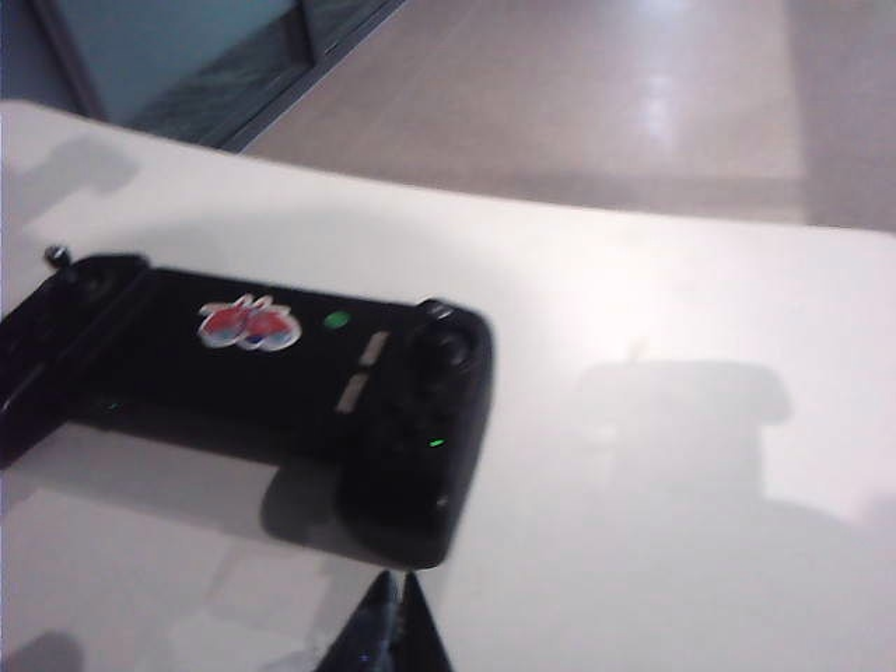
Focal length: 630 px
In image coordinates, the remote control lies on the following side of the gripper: left.
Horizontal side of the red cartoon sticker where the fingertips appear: right
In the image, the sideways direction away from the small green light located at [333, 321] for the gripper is right.
